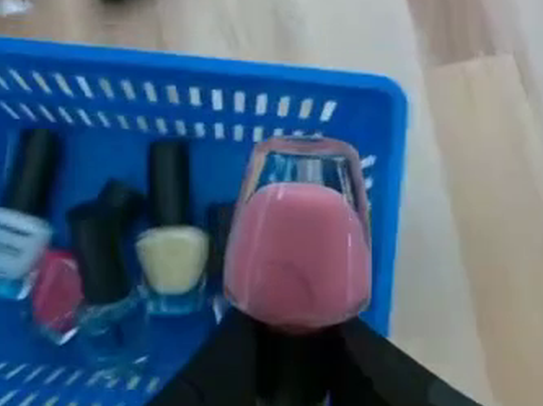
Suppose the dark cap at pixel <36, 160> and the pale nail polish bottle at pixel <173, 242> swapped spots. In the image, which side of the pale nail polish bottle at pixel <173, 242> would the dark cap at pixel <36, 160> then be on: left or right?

right

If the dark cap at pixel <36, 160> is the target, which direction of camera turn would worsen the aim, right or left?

right

